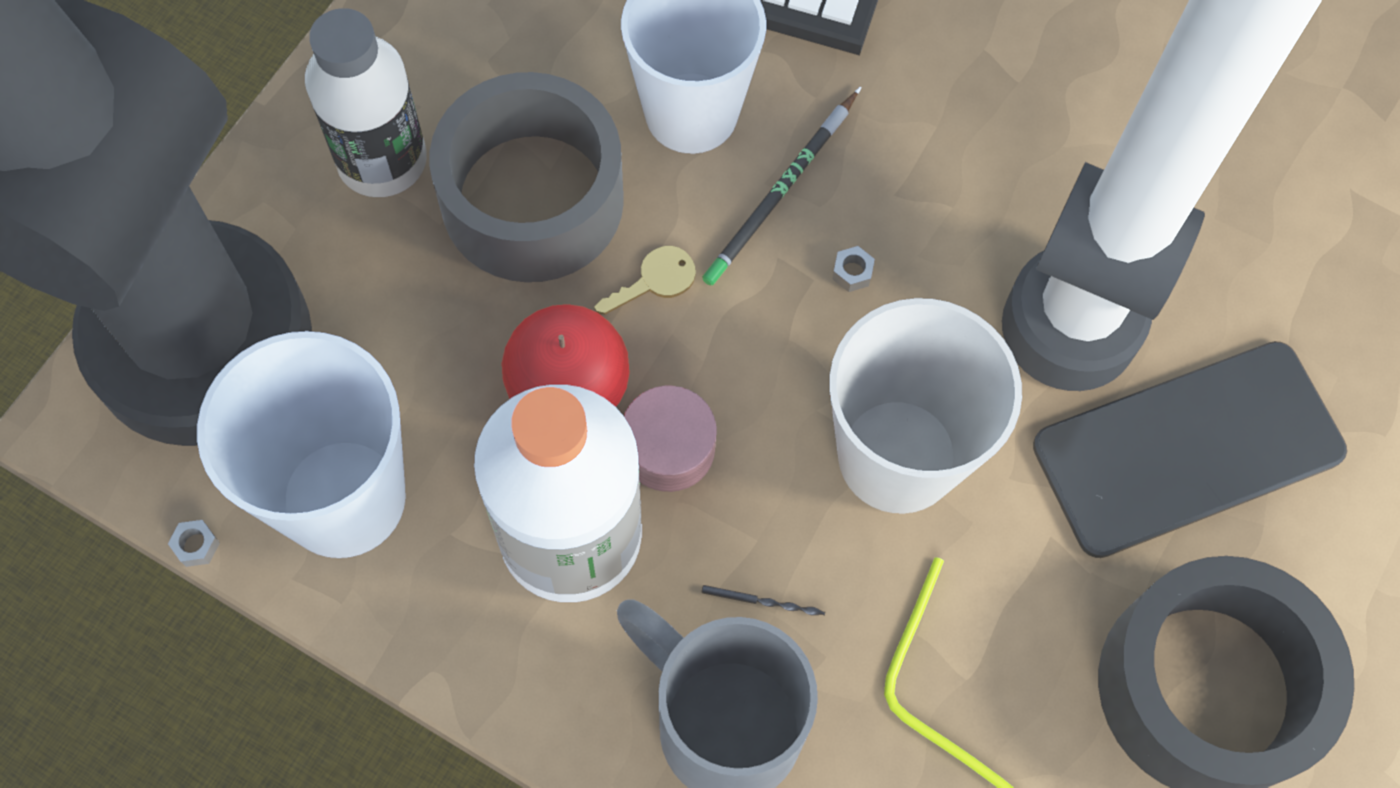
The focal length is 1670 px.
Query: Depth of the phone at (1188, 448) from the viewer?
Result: 0.826 meters
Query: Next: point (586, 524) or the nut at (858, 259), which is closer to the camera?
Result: Point (586, 524)
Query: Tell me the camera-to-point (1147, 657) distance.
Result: 0.748 meters
